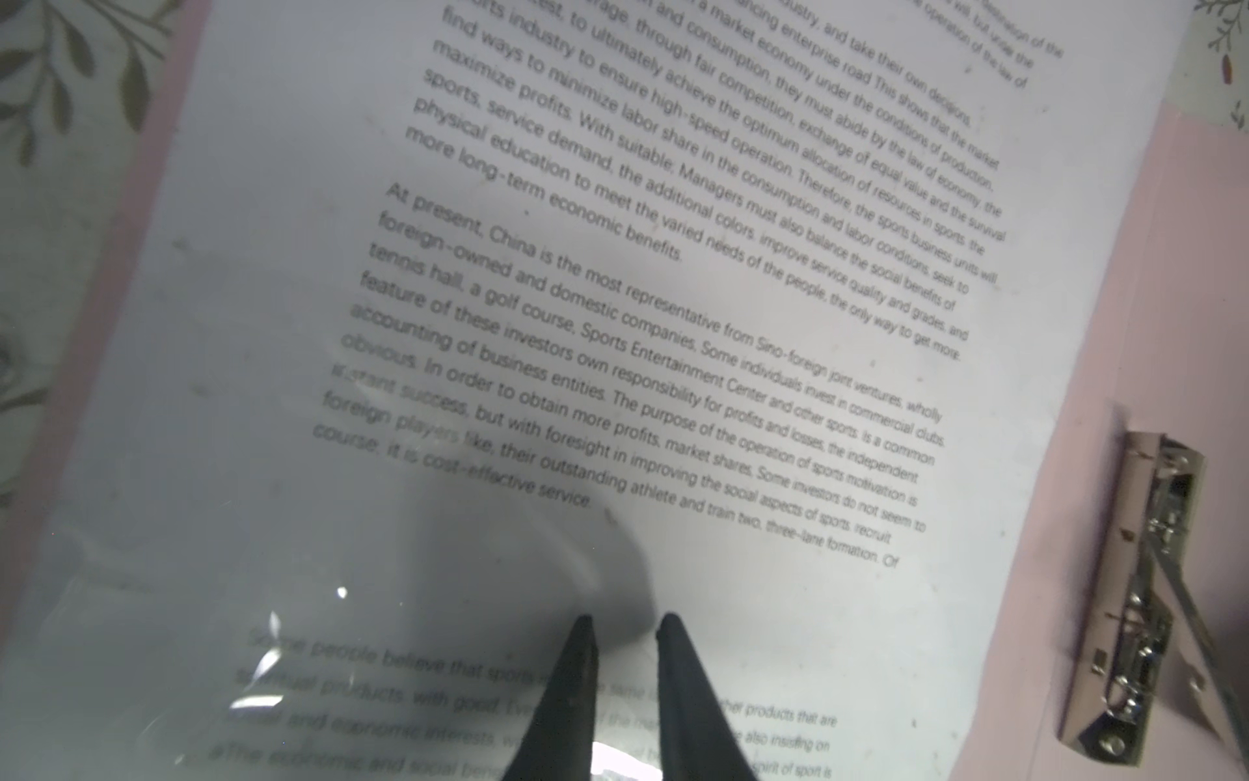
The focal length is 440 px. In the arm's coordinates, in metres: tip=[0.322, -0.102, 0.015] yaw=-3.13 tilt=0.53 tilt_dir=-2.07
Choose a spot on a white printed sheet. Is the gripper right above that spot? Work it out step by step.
White printed sheet: pixel (609, 305)
Where the gripper would land: (620, 643)
Gap right in the picture ≈ -0.002 m
Gap up in the picture ≈ 0.068 m
Picture right, in the arm's axes = (cos(yaw), sin(yaw)) = (cos(-3.13), sin(-3.13)) = (-1.000, -0.012)
Picture up, in the arm's axes = (-sin(yaw), cos(yaw)) = (0.012, -1.000)
Move = gap right × picture right + gap up × picture up = -0.002 × (-1.000, -0.012) + 0.068 × (0.012, -1.000) = (0.003, -0.068) m
Goal = tip + move = (0.322, -0.102) + (0.003, -0.068) = (0.325, -0.170) m
Distance to move = √(0.003² + (-0.068)²) = 0.068 m
Lined up (within 0.02 m)? 0.068 ≥ 0.02, so no
